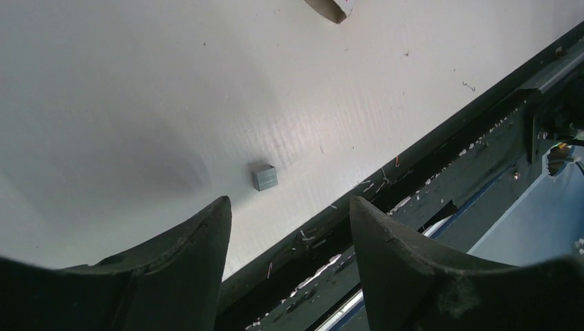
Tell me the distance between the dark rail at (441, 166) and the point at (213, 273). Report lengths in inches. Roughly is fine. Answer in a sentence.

The estimated distance from the point at (213, 273) to the dark rail at (441, 166) is 9 inches.

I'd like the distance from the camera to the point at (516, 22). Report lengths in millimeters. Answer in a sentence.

The z-distance from the camera to the point at (516, 22) is 276 millimeters.

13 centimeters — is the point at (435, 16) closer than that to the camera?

no

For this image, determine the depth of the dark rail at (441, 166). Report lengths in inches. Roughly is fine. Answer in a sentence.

Along the camera's viewing axis, the dark rail at (441, 166) is 10 inches out.

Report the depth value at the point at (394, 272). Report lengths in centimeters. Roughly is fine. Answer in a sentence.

The distance from the camera to the point at (394, 272) is 8 centimeters.

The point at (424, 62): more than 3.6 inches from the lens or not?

yes

